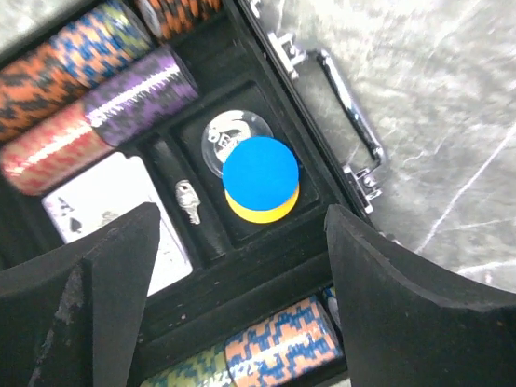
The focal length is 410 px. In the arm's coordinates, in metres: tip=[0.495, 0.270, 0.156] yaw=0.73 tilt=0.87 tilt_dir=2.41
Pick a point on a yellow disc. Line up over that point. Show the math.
Yellow disc: pixel (266, 216)
Spot straight below the gripper: (271, 188)
Error right in the picture ≈ -0.005 m
Error up in the picture ≈ -0.020 m
Picture right, in the arm's axes = (cos(yaw), sin(yaw)) = (cos(0.73), sin(0.73)) = (0.745, 0.667)
Picture up, in the arm's axes = (-sin(yaw), cos(yaw)) = (-0.667, 0.745)
Move = error right * picture right + error up * picture up = -0.005 * (0.745, 0.667) + (-0.020) * (-0.667, 0.745) = (0.010, -0.018) m
Goal = tip + move = (0.495, 0.270) + (0.010, -0.018) = (0.505, 0.252) m
Distance to move = sqrt(0.010^2 + (-0.018)^2) = 0.021 m
Already lined up (within 0.02 m)? 0.021 >= 0.02, so no
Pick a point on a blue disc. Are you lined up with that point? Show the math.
Blue disc: pixel (261, 165)
Spot straight below the gripper: (271, 188)
Error right in the picture ≈ -0.007 m
Error up in the picture ≈ 0.015 m
Picture right, in the arm's axes = (cos(yaw), sin(yaw)) = (cos(0.73), sin(0.73)) = (0.745, 0.667)
Picture up, in the arm's axes = (-sin(yaw), cos(yaw)) = (-0.667, 0.745)
Move = error right * picture right + error up * picture up = -0.007 * (0.745, 0.667) + 0.015 * (-0.667, 0.745) = (-0.015, 0.007) m
Goal = tip + move = (0.495, 0.270) + (-0.015, 0.007) = (0.480, 0.277) m
Distance to move = sqrt((-0.015)^2 + 0.007^2) = 0.017 m
Lined up (within 0.02 m)? 0.017 < 0.02, so yes
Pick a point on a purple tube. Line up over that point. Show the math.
Purple tube: pixel (151, 90)
Spot straight below the gripper: (271, 188)
Error right in the picture ≈ -0.072 m
Error up in the picture ≈ 0.062 m
Picture right, in the arm's axes = (cos(yaw), sin(yaw)) = (cos(0.73), sin(0.73)) = (0.745, 0.667)
Picture up, in the arm's axes = (-sin(yaw), cos(yaw)) = (-0.667, 0.745)
Move = error right * picture right + error up * picture up = -0.072 * (0.745, 0.667) + 0.062 * (-0.667, 0.745) = (-0.095, -0.002) m
Goal = tip + move = (0.495, 0.270) + (-0.095, -0.002) = (0.400, 0.268) m
Distance to move = sqrt((-0.095)^2 + (-0.002)^2) = 0.095 m
Already lined up (within 0.02 m)? 0.095 >= 0.02, so no
